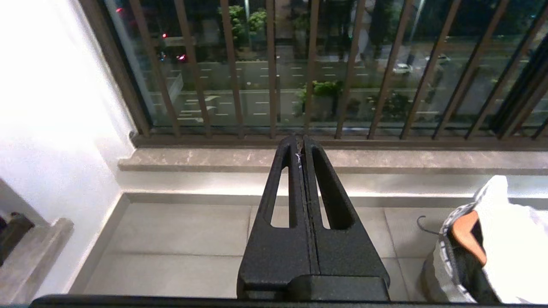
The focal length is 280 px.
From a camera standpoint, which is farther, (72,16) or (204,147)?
(204,147)

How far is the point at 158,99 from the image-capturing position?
3.462ft

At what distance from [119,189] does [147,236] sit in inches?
9.51

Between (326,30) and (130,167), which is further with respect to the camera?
(130,167)

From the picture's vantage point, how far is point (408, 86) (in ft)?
3.053

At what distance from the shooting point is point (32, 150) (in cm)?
79.7

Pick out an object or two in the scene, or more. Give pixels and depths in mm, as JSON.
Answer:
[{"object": "basket", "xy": [439, 261], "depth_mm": 768}]

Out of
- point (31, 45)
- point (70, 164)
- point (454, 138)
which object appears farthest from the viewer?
point (454, 138)

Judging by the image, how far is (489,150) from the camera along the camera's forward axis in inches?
42.02

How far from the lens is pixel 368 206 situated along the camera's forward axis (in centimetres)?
121.1

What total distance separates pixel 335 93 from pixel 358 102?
3.77 inches

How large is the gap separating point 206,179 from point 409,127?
80.5 cm

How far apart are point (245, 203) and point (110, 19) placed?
81.6cm

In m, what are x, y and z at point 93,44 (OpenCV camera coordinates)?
(-0.558, -0.340, 0.862)

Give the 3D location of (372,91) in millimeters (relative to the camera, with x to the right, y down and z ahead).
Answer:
(335, -214, 949)

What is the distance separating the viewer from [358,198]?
118.0 cm

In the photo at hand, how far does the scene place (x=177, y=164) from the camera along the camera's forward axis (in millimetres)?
1055

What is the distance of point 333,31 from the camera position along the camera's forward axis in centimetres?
81.9
